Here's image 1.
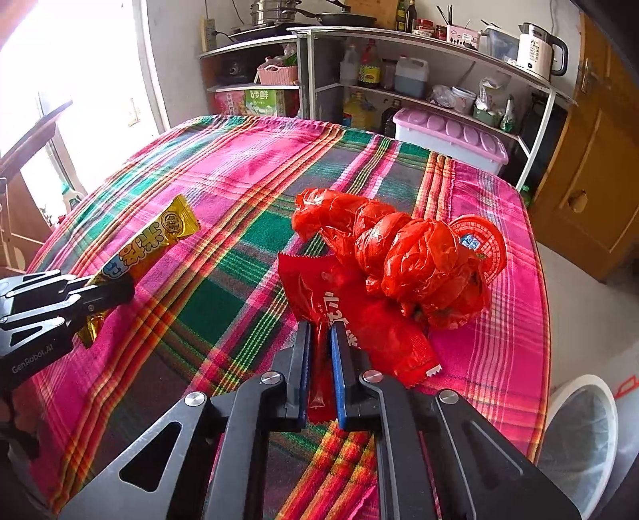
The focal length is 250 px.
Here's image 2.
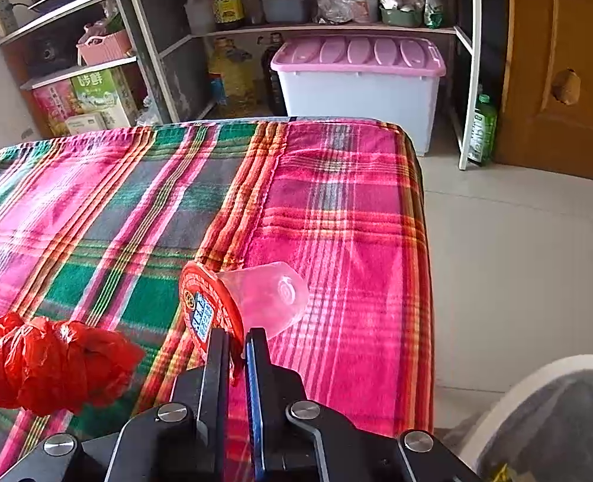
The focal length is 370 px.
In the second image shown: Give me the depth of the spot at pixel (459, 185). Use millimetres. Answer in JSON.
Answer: {"estimate_mm": 1058}
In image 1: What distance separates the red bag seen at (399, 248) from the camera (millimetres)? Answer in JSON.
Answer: {"estimate_mm": 110}
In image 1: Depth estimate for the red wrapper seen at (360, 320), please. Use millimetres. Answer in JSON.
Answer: {"estimate_mm": 131}
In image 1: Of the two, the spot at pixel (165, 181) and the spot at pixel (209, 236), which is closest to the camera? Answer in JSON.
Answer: {"estimate": "spot at pixel (209, 236)"}
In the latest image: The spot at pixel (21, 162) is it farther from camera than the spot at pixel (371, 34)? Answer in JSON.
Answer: {"estimate": false}
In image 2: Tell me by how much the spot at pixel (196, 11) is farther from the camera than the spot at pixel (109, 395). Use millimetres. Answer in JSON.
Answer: {"estimate_mm": 984}
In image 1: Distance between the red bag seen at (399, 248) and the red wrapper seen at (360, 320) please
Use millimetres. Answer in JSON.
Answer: {"estimate_mm": 46}
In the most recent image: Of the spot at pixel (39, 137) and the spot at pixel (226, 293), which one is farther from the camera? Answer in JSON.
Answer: {"estimate": "spot at pixel (39, 137)"}
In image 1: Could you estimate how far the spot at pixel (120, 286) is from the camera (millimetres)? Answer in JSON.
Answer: {"estimate_mm": 129}
